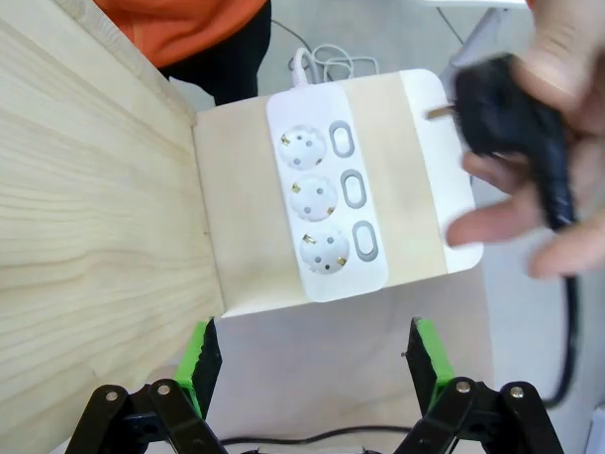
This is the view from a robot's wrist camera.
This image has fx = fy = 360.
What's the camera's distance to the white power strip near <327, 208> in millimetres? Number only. 281
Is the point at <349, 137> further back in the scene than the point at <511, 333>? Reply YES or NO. NO
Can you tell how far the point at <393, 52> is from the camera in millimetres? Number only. 1361
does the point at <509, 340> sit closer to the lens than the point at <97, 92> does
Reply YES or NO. NO
